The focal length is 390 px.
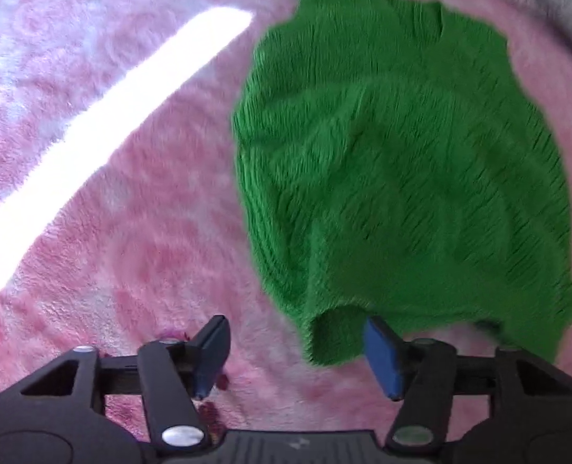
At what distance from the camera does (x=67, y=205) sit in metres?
0.29

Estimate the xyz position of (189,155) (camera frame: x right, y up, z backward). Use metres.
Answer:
(-0.085, 0.067, -0.333)

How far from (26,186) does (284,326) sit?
10.02 inches

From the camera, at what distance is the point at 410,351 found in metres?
0.10

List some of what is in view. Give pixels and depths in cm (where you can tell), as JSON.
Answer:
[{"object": "pink bed cover", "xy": [73, 188], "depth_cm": 30.0}, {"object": "green knitted vest", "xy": [394, 168]}]

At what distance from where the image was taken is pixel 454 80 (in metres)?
0.44

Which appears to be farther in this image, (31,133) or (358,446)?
(31,133)

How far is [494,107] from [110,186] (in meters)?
0.45

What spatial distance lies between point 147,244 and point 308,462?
26.9 cm

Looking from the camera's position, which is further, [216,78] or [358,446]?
[216,78]

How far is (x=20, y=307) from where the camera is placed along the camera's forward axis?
256 mm

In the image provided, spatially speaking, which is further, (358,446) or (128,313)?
(128,313)

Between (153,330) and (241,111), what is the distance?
0.657 ft

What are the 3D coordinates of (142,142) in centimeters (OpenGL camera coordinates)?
(-12.9, 7.9, -32.9)

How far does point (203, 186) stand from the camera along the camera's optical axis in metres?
0.33

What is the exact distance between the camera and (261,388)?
27.9cm

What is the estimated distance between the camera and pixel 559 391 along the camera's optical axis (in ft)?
0.22

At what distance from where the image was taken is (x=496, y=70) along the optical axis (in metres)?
0.47
